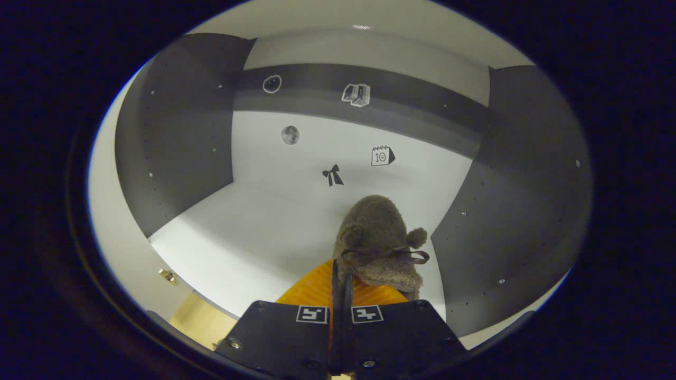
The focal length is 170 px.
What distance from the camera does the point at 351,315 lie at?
0.062m

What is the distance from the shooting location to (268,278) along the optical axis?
18.1cm

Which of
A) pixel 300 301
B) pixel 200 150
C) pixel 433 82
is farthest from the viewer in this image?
pixel 200 150

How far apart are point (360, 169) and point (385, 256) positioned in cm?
20.1

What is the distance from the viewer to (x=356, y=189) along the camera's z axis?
12.30 inches

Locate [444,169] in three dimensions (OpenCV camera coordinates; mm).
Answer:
(180, -50, 251)

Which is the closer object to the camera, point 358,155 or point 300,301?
point 300,301

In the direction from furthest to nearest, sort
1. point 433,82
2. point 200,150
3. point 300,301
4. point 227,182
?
point 227,182, point 200,150, point 433,82, point 300,301

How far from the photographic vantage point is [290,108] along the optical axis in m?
0.263

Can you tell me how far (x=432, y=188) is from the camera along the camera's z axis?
27.4 cm

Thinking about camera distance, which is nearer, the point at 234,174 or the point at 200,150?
the point at 200,150

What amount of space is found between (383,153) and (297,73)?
23.1 centimetres

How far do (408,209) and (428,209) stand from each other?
4.0cm

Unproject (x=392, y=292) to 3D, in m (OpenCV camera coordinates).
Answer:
(0.034, 0.073, 0.090)

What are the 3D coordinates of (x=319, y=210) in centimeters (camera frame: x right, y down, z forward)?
(-4.5, 3.9, 35.5)

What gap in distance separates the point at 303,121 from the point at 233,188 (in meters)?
0.251

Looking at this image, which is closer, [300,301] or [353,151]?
[300,301]

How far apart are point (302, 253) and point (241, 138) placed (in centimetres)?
30.2

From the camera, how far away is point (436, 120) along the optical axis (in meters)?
0.216

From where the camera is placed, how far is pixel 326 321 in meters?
0.056

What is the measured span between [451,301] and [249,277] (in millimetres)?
285

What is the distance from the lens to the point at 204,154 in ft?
0.819

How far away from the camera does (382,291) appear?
92 millimetres
